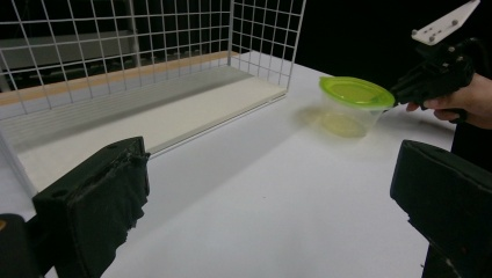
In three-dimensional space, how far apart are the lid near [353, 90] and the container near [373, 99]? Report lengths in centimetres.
3.3 cm
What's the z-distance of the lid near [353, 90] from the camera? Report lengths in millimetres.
409 mm
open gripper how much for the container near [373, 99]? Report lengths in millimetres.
94 mm
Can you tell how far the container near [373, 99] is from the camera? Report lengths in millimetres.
392 mm
